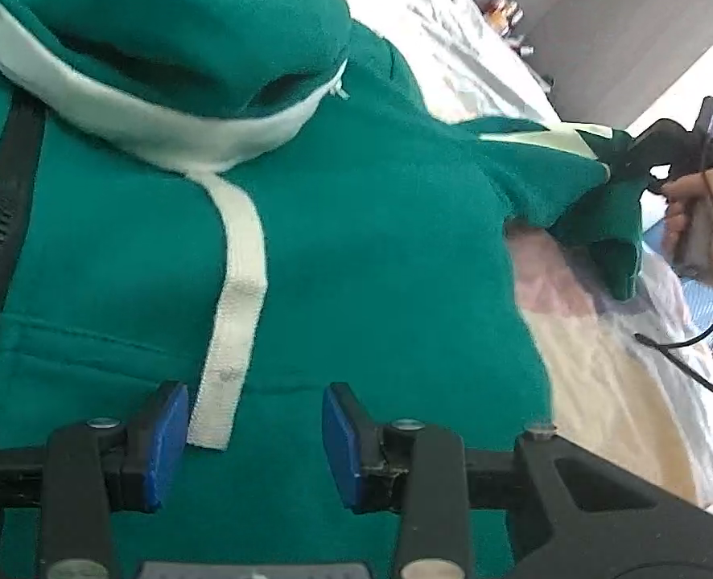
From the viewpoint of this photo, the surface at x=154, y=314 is 0.170 meters away.
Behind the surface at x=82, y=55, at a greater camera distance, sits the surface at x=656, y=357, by 0.397 meters.
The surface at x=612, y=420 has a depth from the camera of 0.433 meters.
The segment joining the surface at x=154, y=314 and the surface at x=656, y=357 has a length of 0.575 meters.
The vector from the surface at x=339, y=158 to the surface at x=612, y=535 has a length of 0.263 meters.
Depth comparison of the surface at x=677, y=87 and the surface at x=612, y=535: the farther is the surface at x=677, y=87.
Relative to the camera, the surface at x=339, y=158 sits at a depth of 0.310 meters.
